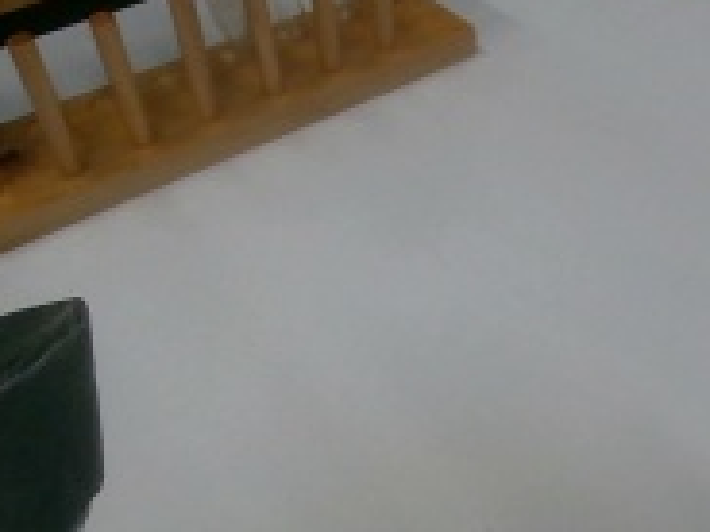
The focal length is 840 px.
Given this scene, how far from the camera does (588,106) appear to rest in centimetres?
36.9

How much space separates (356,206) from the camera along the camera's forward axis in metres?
0.337

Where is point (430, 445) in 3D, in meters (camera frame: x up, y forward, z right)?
(-0.054, 0.251, 0.023)

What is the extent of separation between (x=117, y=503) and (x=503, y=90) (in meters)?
0.245

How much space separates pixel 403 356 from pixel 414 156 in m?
0.110

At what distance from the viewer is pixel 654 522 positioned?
0.223 metres

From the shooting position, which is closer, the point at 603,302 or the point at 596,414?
the point at 596,414

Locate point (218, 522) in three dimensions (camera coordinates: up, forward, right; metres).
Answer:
(-0.073, 0.241, -0.039)

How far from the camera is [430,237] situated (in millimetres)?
318

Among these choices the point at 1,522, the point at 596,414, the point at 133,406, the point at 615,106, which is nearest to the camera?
the point at 1,522

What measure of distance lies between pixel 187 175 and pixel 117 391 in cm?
11.4

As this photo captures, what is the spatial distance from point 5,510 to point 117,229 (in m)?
0.280

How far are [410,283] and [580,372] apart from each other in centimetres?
7.0

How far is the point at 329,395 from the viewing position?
0.885ft

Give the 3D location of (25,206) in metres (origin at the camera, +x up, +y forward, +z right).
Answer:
(0.023, 0.336, -0.127)

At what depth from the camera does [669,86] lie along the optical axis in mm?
373

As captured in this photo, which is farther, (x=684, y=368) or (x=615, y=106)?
(x=615, y=106)

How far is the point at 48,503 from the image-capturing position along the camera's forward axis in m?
0.079

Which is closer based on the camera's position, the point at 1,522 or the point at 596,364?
the point at 1,522

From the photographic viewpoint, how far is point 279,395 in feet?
0.894

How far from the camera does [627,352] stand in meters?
0.267

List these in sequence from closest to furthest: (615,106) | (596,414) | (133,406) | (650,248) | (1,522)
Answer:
(1,522)
(596,414)
(133,406)
(650,248)
(615,106)

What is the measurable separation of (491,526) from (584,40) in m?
0.270
